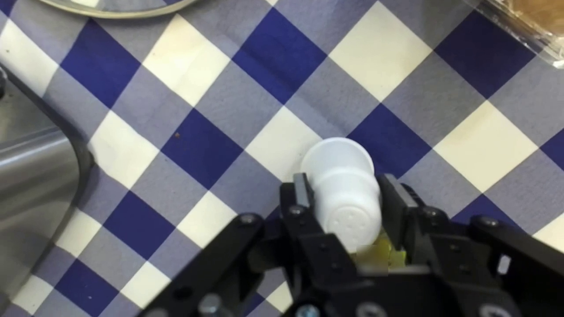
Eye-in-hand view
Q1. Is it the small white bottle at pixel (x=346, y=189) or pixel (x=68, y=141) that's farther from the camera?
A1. Pixel (x=68, y=141)

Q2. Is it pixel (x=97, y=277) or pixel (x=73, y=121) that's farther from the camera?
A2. Pixel (x=97, y=277)

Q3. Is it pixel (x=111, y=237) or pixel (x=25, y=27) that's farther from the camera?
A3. Pixel (x=111, y=237)

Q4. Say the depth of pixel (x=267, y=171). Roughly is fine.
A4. About 0.22 m

